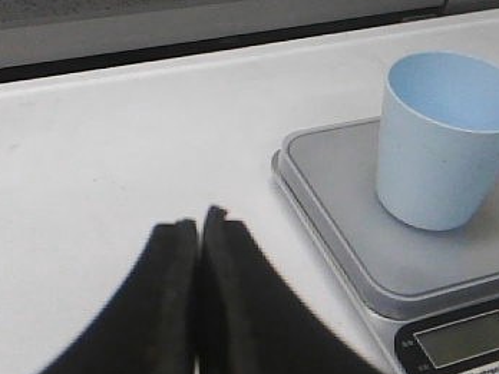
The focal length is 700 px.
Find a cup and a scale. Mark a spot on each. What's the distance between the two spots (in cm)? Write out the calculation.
Cup: pixel (456, 112), depth ≈ 42.0 cm
Scale: pixel (491, 315), depth ≈ 38.1 cm
Offset in the image plane ≈ 10.9 cm
Depth offset = 42.0 - 38.1 = 3.9 cm
Total distance = √(offset in the image plane² + depth offset²) = √(10.9² + 3.9²) = 11.6 cm
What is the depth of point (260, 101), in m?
0.57
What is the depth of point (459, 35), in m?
0.67
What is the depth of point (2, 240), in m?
0.44
